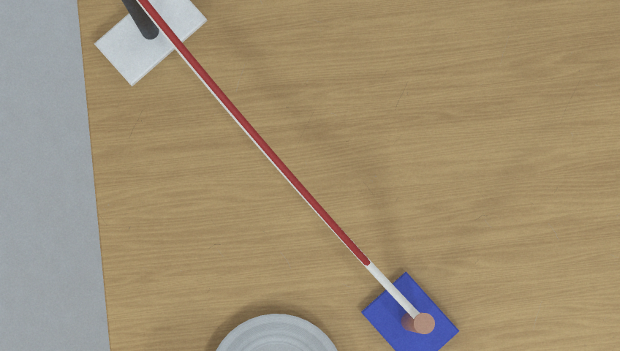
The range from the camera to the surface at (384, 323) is 1.6 metres.
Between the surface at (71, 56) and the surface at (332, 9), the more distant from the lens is the surface at (71, 56).
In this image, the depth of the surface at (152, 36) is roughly 1.7 metres.
